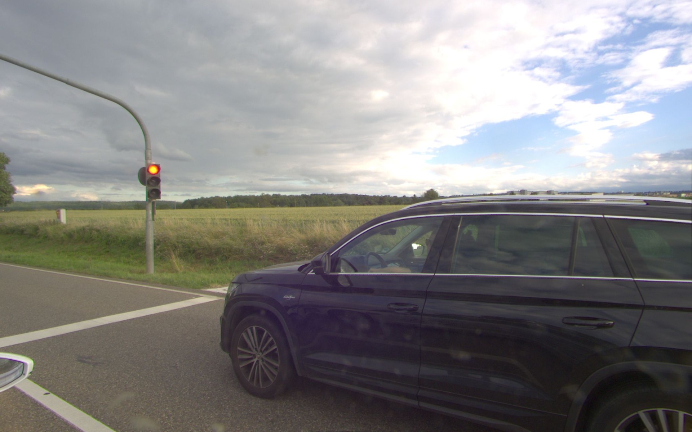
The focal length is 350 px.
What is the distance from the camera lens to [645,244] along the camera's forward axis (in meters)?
1.85

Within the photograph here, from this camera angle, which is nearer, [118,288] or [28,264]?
[118,288]

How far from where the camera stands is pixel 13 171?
126 feet

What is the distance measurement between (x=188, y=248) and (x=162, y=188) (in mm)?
4247

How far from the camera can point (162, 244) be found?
16.4m

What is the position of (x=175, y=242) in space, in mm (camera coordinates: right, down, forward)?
(-7498, 851, 15530)

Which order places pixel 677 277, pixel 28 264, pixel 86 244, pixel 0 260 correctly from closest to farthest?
1. pixel 677 277
2. pixel 28 264
3. pixel 0 260
4. pixel 86 244

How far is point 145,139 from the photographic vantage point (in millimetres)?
11405

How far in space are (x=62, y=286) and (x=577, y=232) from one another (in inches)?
430

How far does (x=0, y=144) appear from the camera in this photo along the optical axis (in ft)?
130

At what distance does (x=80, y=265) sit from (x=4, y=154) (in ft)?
117

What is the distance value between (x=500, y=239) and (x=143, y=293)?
791 cm

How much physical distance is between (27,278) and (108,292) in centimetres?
434

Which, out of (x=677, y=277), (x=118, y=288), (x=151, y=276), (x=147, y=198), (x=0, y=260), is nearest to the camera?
(x=677, y=277)

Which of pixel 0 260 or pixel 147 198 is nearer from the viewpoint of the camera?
pixel 147 198

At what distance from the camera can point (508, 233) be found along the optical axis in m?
2.25

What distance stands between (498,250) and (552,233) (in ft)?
1.09

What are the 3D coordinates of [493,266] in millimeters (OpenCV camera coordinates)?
(965, 280, 2327)

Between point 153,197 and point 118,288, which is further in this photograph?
point 153,197

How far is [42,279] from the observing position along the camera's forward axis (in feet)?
32.9

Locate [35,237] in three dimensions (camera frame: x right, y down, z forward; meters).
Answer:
(-22.57, 1.01, 25.64)

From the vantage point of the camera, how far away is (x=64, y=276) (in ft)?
34.7

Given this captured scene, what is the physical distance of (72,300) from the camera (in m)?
7.18
